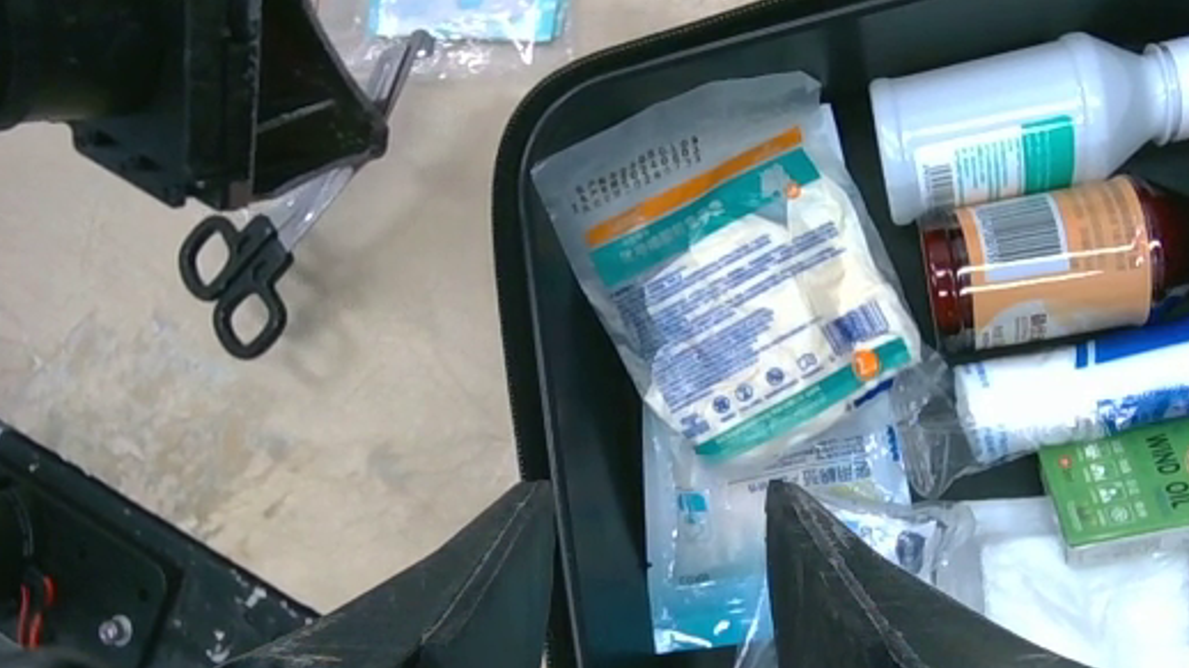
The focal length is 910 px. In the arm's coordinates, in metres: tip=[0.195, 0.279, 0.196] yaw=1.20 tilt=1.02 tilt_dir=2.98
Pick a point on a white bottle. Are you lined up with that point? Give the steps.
White bottle: pixel (1036, 118)
Spot straight below the gripper: (824, 499)
Offset right in the image ≈ 0.071 m
Offset up in the image ≈ 0.107 m
Image right, in the arm's axes = (cos(yaw), sin(yaw)) = (cos(1.20), sin(1.20)) = (0.362, 0.932)
Image up, in the arm's axes = (-sin(yaw), cos(yaw)) = (-0.932, 0.362)
Move = offset right × image right + offset up × image up = 0.071 × (0.362, 0.932) + 0.107 × (-0.932, 0.362) = (-0.074, 0.105) m
New position = tip + move = (0.195, 0.279) + (-0.074, 0.105) = (0.121, 0.384) m
Distance to move = √((-0.074)² + 0.105²) = 0.128 m
Lined up (within 0.02 m)? 0.128 ≥ 0.02, so no
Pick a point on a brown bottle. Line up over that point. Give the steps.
Brown bottle: pixel (1075, 260)
Spot straight below the gripper: (824, 499)
Offset right in the image ≈ 0.080 m
Offset up in the image ≈ 0.065 m
Image right, in the arm's axes = (cos(yaw), sin(yaw)) = (cos(1.20), sin(1.20)) = (0.362, 0.932)
Image up, in the arm's axes = (-sin(yaw), cos(yaw)) = (-0.932, 0.362)
Move = offset right × image right + offset up × image up = 0.080 × (0.362, 0.932) + 0.065 × (-0.932, 0.362) = (-0.032, 0.098) m
New position = tip + move = (0.195, 0.279) + (-0.032, 0.098) = (0.163, 0.377) m
Distance to move = √((-0.032)² + 0.098²) = 0.103 m
Lined up before the move (within 0.02 m)? 0.103 ≥ 0.02, so no
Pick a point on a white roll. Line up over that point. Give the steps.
White roll: pixel (1128, 379)
Spot straight below the gripper: (824, 499)
Offset right in the image ≈ 0.093 m
Offset up in the image ≈ 0.033 m
Image right, in the arm's axes = (cos(yaw), sin(yaw)) = (cos(1.20), sin(1.20)) = (0.362, 0.932)
Image up, in the arm's axes = (-sin(yaw), cos(yaw)) = (-0.932, 0.362)
Move = offset right × image right + offset up × image up = 0.093 × (0.362, 0.932) + 0.033 × (-0.932, 0.362) = (0.003, 0.099) m
New position = tip + move = (0.195, 0.279) + (0.003, 0.099) = (0.198, 0.378) m
Distance to move = √(0.003² + 0.099²) = 0.099 m
Lined up before the move (within 0.02 m)? 0.099 ≥ 0.02, so no
